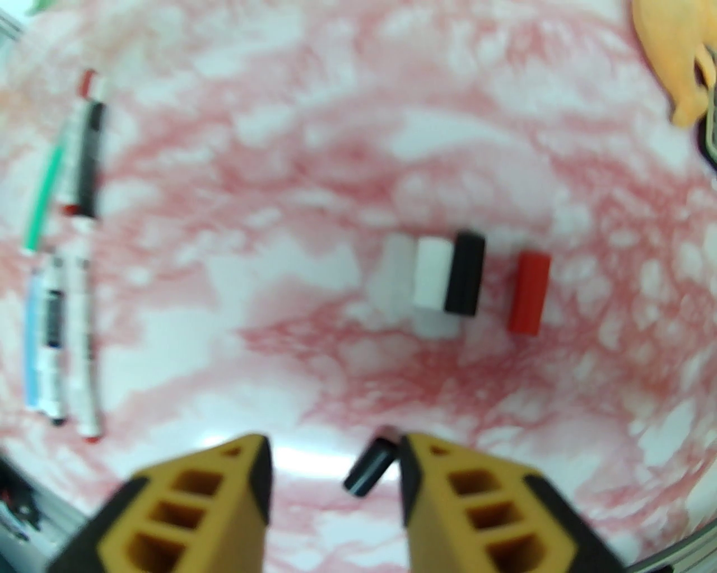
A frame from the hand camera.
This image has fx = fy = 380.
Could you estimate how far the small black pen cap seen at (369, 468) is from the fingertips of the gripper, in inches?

approx 3.2 in

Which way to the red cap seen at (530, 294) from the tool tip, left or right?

The answer is right.

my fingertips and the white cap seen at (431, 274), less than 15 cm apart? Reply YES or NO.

YES

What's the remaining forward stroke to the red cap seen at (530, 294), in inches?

Roughly 2.8 in.

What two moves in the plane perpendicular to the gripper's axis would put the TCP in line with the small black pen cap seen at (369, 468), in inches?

You'd move 0.5 in right and 2.7 in down.

